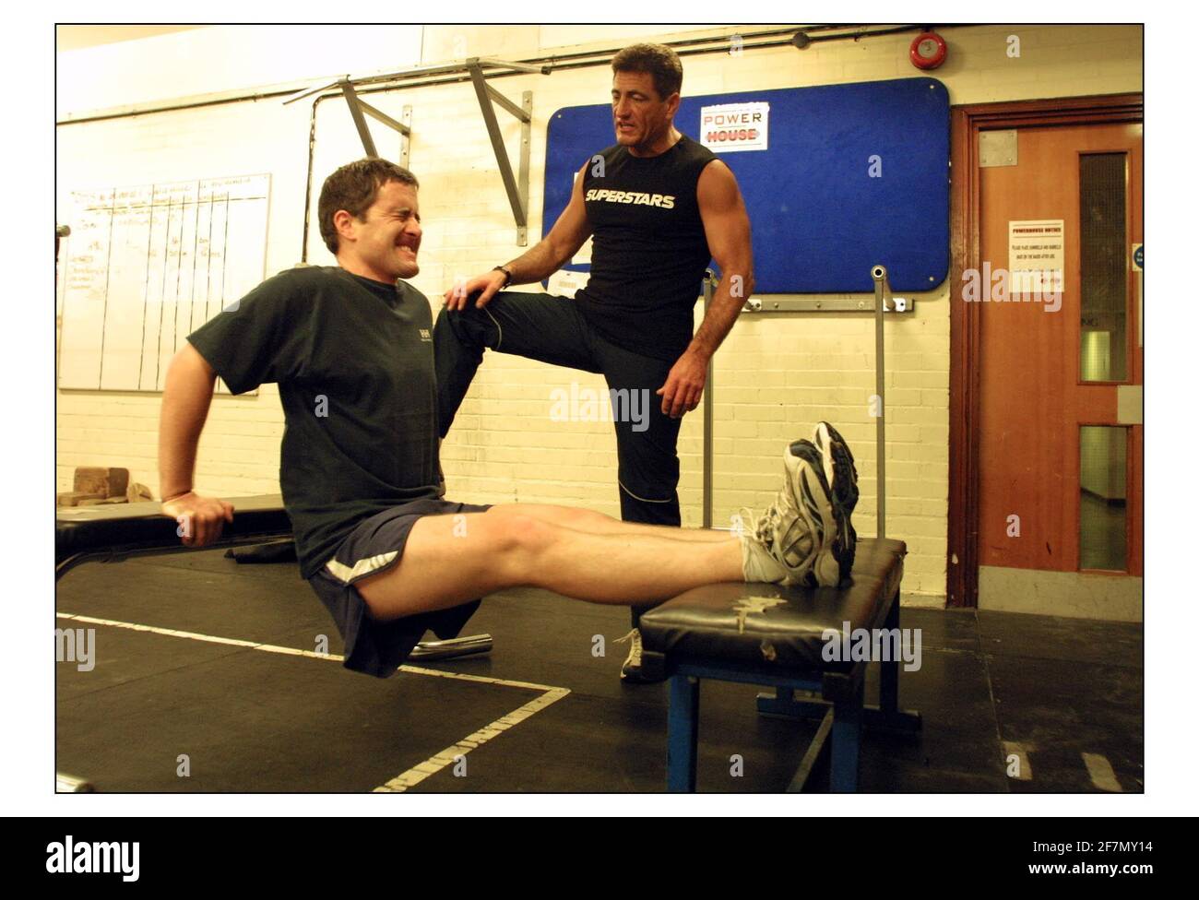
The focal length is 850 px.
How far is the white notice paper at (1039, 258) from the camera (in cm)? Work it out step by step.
Edges: (1036, 220), (1036, 296)
Physical size: about 32.3 cm
Apparent size = 296 - 220 = 76 px
Distance = focal length * physical size / apparent size = 850 * 32.3 / 76 = 361.2 cm
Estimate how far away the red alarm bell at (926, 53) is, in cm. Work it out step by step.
Edges: (928, 31), (928, 71)
Physical size: about 16.9 cm
Apparent size = 71 - 31 = 40 px
Distance = focal length * physical size / apparent size = 850 * 16.9 / 40 = 359.1 cm
